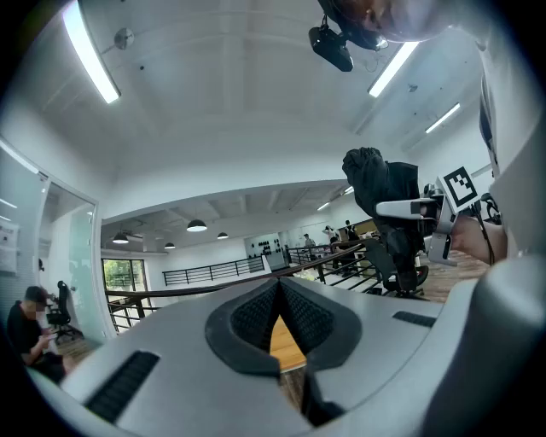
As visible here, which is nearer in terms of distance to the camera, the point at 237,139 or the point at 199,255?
the point at 237,139

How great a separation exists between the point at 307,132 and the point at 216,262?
309.25 inches

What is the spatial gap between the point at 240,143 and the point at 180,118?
1.43m

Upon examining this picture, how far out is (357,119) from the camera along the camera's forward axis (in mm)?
2551

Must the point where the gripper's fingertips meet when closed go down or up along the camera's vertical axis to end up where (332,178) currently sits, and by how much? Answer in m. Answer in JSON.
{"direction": "up", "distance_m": 0.744}

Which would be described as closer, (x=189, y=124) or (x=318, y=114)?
(x=189, y=124)

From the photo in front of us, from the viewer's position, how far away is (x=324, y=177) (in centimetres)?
217.8

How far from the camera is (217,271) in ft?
23.32

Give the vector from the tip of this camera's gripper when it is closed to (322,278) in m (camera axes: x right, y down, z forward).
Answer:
(0.718, 0.856, 1.589)

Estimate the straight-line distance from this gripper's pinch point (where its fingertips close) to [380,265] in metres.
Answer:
2.24

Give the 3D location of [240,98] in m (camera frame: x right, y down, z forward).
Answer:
(-0.591, -2.123, 1.801)

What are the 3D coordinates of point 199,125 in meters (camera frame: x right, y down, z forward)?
(-1.459, -1.808, 2.026)

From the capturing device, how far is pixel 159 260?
21.095 ft

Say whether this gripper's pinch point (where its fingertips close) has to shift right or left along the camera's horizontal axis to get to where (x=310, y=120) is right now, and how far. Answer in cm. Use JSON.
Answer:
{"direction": "right", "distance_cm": 88.4}

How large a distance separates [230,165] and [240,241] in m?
6.47

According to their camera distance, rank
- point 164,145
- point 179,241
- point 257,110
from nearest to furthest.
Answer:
point 164,145 < point 257,110 < point 179,241

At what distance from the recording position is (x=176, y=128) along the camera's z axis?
1.89m

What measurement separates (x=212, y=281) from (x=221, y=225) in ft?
11.28

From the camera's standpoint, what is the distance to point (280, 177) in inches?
79.20

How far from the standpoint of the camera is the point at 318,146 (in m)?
2.41

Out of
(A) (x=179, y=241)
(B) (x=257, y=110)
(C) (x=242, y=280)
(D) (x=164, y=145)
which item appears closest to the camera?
(C) (x=242, y=280)

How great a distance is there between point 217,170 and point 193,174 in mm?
396

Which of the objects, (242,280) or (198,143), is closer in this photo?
(242,280)

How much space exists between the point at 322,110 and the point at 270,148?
167.5 centimetres

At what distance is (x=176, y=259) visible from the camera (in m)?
6.73

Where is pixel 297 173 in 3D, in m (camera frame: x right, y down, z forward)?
(0.411, -0.723, 2.098)

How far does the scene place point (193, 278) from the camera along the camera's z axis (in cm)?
674.8
